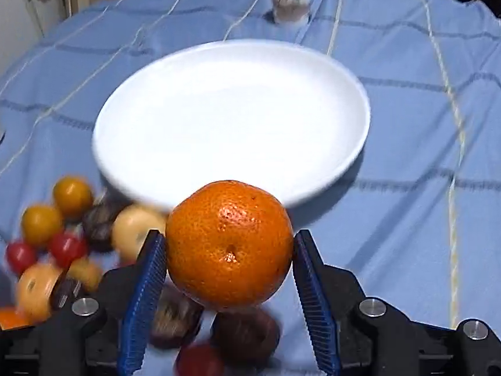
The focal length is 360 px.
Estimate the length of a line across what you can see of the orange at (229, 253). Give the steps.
Real size ≈ 4.4 cm
Edge pixels: (227, 180), (231, 308)
Size in pixels = √((231 - 227)² + (308 - 180)²) = 128 px
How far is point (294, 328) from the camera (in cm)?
20.3
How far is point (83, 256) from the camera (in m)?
0.248
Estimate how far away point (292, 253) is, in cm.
11.7
